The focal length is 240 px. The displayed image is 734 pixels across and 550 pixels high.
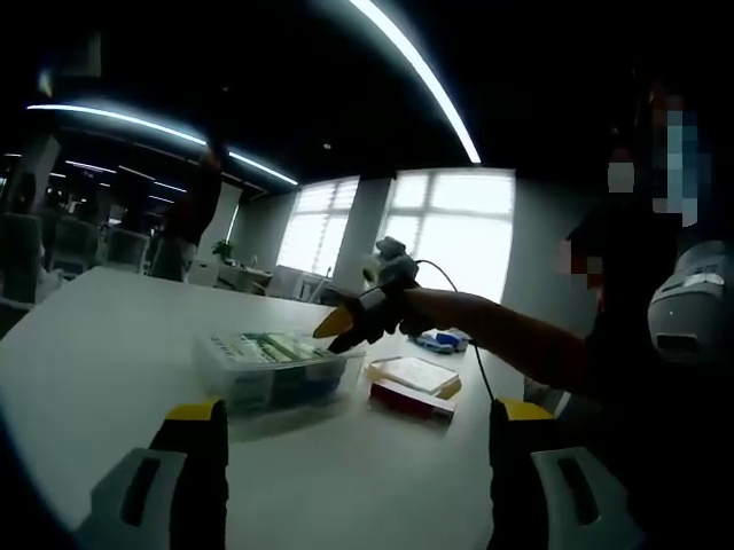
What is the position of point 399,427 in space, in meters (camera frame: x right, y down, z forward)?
(0.048, 0.187, 0.291)

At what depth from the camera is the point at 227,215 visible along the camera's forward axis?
540.1 centimetres

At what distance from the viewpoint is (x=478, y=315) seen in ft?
1.050

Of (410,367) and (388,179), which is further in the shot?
(388,179)

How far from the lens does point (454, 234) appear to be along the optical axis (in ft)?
8.761

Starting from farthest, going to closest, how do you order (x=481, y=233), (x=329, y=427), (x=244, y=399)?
1. (x=481, y=233)
2. (x=329, y=427)
3. (x=244, y=399)

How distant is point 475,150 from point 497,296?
153.8 cm

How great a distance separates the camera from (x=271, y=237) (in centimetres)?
510.0

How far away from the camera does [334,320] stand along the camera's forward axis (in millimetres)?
306

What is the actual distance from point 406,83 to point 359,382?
2.681 metres

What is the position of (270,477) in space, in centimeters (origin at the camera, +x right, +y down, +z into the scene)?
(-7.8, 15.5, 14.6)

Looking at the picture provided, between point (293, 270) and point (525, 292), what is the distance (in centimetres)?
303.2

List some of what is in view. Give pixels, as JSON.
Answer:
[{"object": "clear storage bin", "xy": [270, 378]}]

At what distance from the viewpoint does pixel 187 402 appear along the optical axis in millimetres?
194

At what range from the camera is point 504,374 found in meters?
0.732

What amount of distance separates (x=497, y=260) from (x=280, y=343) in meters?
2.525

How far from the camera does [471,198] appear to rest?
8.454 ft

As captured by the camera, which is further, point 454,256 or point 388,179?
point 388,179
